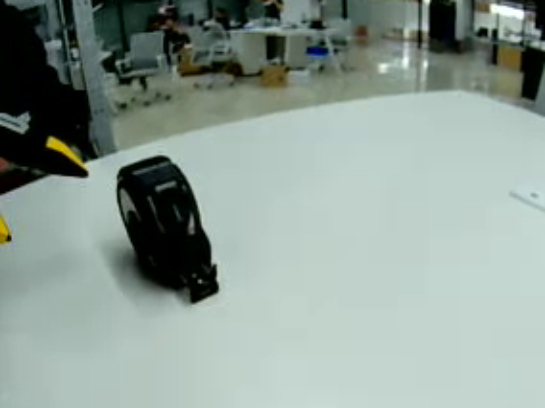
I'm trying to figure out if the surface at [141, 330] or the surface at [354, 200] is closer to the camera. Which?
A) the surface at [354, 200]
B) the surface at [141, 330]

B

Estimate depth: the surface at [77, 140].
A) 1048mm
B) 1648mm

A

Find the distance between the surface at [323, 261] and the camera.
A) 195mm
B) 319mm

B

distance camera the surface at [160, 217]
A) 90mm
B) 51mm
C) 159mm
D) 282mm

D

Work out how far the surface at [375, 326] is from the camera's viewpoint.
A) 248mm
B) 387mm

A

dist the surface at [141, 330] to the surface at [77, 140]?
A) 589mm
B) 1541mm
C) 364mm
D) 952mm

D

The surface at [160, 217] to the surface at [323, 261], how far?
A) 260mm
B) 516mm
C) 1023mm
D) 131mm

D

